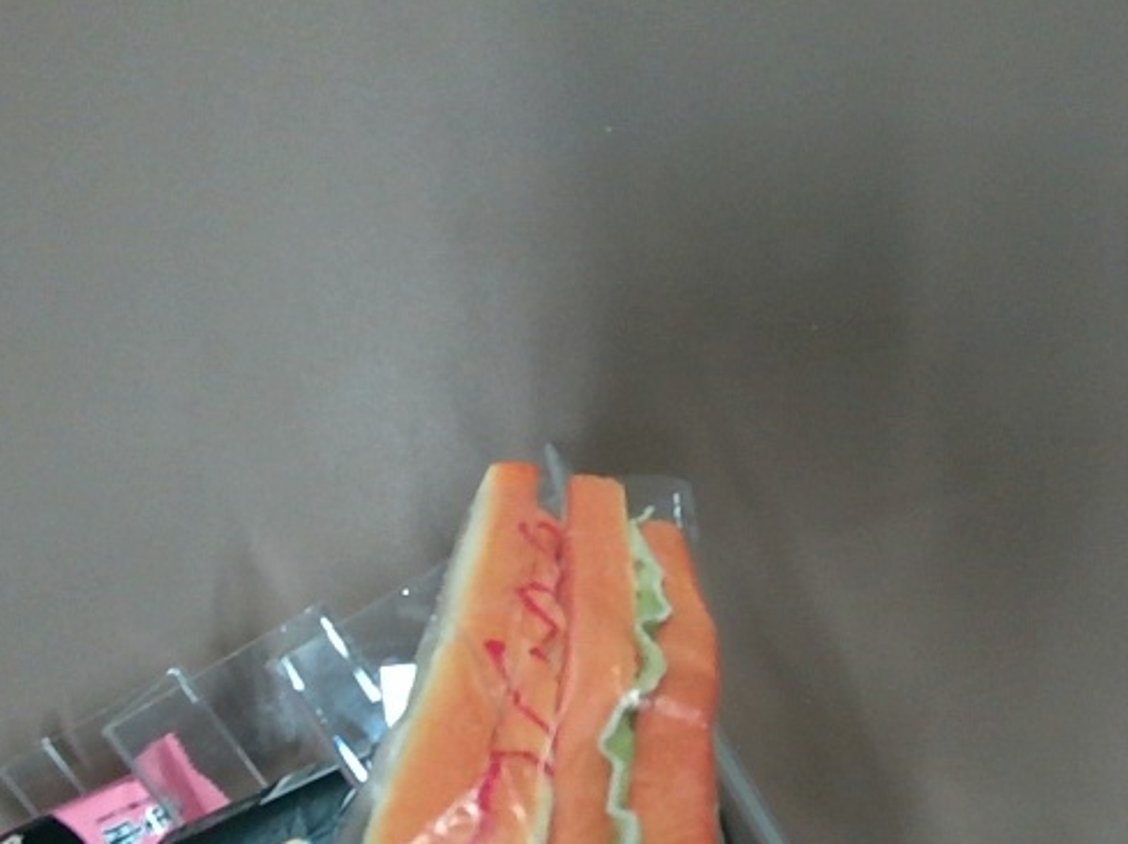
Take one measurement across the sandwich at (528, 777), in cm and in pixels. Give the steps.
Real size ~ 4.9 cm
Edges: (372, 777), (716, 777)
Size in the image = 716 - 372 = 344 px
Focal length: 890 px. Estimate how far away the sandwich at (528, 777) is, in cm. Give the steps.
Distance from the camera = focal length * real size / size in the image = 890 * 4.9 / 344 = 12.7 cm
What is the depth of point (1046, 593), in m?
0.37
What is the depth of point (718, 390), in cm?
34.3
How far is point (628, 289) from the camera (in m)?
0.33
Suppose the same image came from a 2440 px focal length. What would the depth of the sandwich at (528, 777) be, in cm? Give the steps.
Distance from the camera = focal length * real size / size in the image = 2440 * 4.9 / 344 = 34.8 cm
